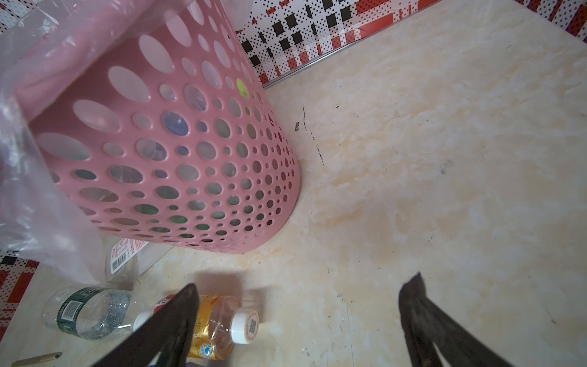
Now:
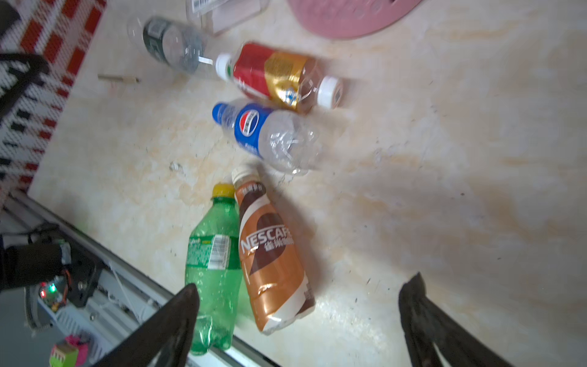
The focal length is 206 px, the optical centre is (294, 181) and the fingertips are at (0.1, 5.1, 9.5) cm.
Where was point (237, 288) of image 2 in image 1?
out of view
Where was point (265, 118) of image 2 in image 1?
out of view
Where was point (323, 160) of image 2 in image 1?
out of view
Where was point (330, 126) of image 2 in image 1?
[260, 351]
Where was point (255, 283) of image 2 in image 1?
out of view
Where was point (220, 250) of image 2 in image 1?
out of view
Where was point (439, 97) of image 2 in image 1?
[340, 283]
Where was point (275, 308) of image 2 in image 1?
out of view
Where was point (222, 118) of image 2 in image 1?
out of view
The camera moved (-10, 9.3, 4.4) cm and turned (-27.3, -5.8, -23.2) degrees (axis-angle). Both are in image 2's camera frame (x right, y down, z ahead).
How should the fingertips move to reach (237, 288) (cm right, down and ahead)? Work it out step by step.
In image 1: out of view, so can't triangulate
Estimated depth ≈ 22.1 cm
Right of the camera ≈ -6.2 cm
Down from the camera ≈ 10.7 cm
Offset = (right, down, depth) − fingertips = (-6.2, 10.7, 22.1) − (0.1, 5.1, 9.5) = (-6.3, 5.6, 12.6) cm
Is that point where the fingertips would close? no
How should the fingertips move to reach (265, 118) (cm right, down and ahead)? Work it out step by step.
In image 1: out of view, so can't triangulate
Estimated depth ≈ 21.5 cm
Right of the camera ≈ -3.0 cm
Down from the camera ≈ -6.1 cm
Offset = (right, down, depth) − fingertips = (-3.0, -6.1, 21.5) − (0.1, 5.1, 9.5) = (-3.1, -11.2, 12.0) cm
Is that point where the fingertips would close? no
